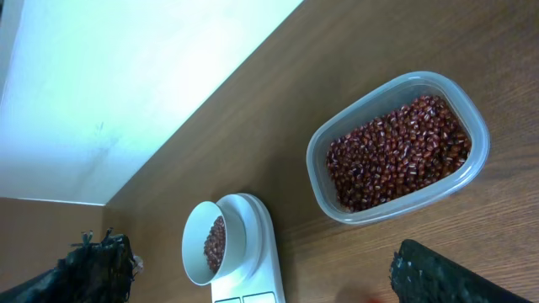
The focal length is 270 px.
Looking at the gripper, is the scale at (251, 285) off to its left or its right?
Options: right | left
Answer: left
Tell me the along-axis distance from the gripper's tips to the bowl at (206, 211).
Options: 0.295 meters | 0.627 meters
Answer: 0.295 meters
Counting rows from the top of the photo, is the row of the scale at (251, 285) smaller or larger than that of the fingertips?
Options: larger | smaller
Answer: larger
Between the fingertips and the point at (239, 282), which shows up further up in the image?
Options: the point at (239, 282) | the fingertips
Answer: the fingertips
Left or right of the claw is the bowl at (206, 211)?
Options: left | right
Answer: left
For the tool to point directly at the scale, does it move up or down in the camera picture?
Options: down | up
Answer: down
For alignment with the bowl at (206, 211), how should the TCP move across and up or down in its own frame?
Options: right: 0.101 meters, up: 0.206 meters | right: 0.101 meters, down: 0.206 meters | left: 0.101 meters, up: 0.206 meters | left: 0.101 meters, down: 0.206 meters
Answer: left: 0.101 meters, down: 0.206 meters
